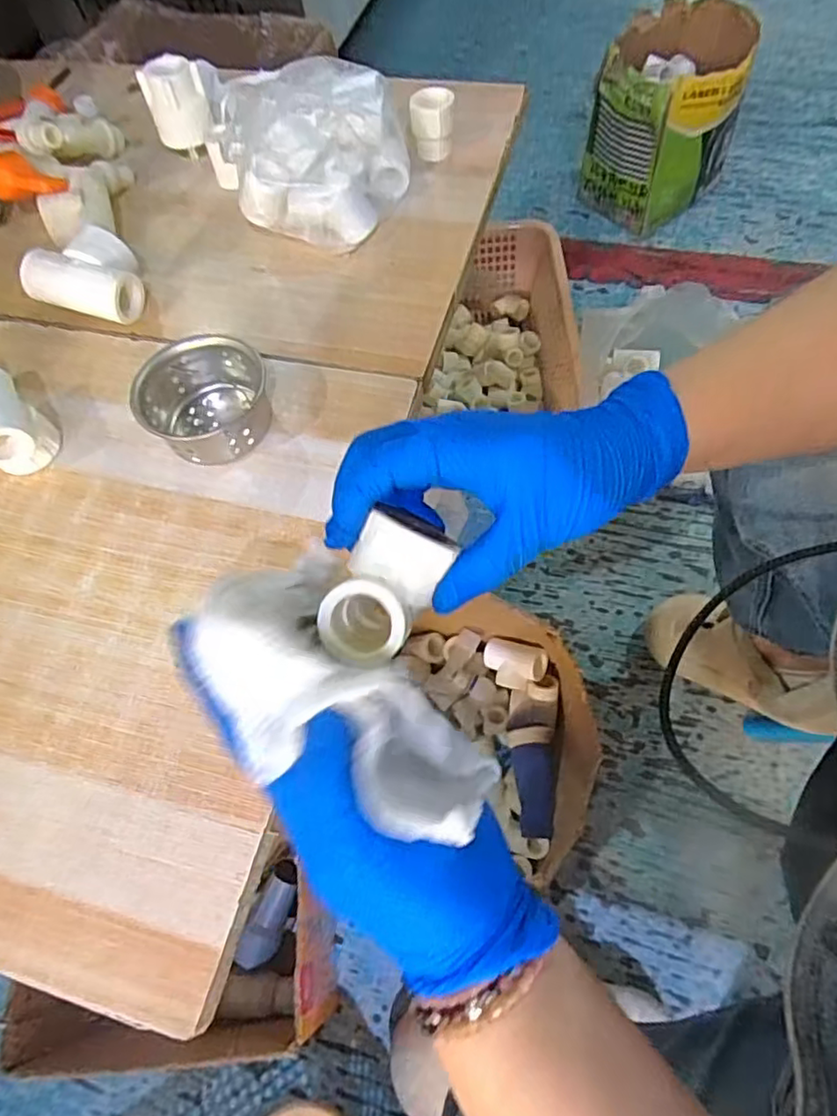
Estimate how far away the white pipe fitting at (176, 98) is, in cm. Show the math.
Edges: (157, 57), (195, 152)
True size ≈ 8.2 cm
Apparent size = √((195 - 157)² + (152 - 57)²) = 102 px
Focal length ≈ 630 px
Depth = focal length × true size / apparent size = 630 × 8.2 / 102 = 50.6 cm
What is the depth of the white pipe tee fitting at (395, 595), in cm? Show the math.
Edges: (419, 519), (341, 662)
True size ≈ 6.5 cm
Apparent size = √((419 - 341)² + (662 - 519)²) = 163 px
Depth = focal length × true size / apparent size = 630 × 6.5 / 163 = 25.1 cm
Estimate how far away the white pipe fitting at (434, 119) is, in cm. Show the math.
Edges: (432, 85), (428, 163)
True size ≈ 6.0 cm
Apparent size = √((432 - 428)² + (163 - 85)²) = 78 px
Depth = focal length × true size / apparent size = 630 × 6.0 / 78 = 48.5 cm
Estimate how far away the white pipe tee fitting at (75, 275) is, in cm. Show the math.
Edges: (20, 282), (143, 282)
True size ≈ 8.3 cm
Apparent size = 143 - 20 = 123 px
Depth = focal length × true size / apparent size = 630 × 8.3 / 123 = 42.5 cm
